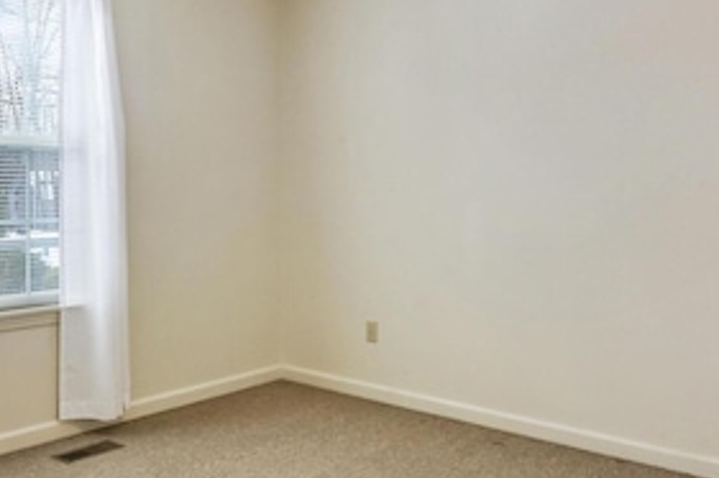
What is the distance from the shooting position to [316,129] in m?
4.42

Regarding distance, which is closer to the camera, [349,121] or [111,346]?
[111,346]

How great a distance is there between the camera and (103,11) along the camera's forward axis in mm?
3537

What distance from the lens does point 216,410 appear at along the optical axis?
3992mm

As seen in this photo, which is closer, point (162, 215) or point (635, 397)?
point (635, 397)

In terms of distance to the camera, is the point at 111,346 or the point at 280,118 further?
the point at 280,118

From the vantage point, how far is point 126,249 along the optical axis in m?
3.73

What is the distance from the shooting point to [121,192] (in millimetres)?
3591

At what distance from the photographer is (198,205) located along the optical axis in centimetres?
414

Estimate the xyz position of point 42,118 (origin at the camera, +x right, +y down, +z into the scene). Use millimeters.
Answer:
(-1453, -551, 3405)

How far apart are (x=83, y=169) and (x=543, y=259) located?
7.11 feet

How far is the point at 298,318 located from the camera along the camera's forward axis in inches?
180

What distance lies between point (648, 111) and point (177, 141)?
90.3 inches

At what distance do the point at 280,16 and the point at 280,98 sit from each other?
495 millimetres

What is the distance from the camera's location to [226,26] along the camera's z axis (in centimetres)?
424

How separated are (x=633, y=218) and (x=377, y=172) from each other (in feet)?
4.52

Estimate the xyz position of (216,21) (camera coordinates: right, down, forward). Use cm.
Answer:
(-81, -121, 419)

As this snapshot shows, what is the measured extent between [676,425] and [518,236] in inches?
40.7

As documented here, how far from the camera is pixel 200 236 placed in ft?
13.6

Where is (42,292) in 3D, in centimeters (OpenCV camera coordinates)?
(-147, 24, 347)

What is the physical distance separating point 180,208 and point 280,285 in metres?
0.87
